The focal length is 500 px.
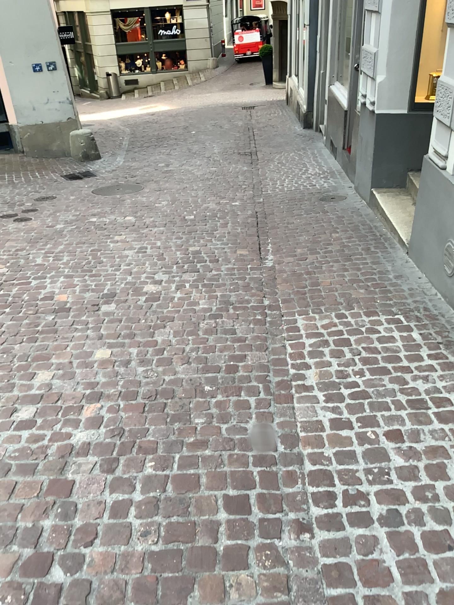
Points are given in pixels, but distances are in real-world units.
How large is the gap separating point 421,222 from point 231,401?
2.16m

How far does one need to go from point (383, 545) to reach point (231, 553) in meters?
0.50

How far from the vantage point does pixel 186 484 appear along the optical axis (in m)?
1.95

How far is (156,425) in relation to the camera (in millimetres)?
2297

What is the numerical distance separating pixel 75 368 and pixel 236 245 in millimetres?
2155

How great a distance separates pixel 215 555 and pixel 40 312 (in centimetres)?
233

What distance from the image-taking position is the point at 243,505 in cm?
184

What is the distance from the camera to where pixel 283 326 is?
10.2ft

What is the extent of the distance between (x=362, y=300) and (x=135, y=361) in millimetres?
1537

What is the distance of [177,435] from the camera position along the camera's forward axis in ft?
7.32

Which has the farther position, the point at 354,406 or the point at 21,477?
the point at 354,406

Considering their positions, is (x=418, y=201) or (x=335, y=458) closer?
(x=335, y=458)

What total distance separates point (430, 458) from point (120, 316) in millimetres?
2096

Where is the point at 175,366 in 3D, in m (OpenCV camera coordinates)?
(-0.28, 0.39, 2.76)

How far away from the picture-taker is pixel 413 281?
3.51m

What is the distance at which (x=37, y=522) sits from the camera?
1807 millimetres

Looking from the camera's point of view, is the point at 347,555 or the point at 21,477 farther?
the point at 21,477

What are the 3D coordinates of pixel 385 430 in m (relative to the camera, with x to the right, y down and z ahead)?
(0.68, 0.58, 2.16)

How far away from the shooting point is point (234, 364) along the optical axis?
275 centimetres

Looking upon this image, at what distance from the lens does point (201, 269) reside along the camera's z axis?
13.4 ft

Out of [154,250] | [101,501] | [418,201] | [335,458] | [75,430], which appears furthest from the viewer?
[154,250]

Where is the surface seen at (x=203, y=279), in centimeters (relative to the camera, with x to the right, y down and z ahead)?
(-17, -13, 390)

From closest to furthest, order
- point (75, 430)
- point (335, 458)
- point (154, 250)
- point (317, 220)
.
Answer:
point (335, 458)
point (75, 430)
point (154, 250)
point (317, 220)
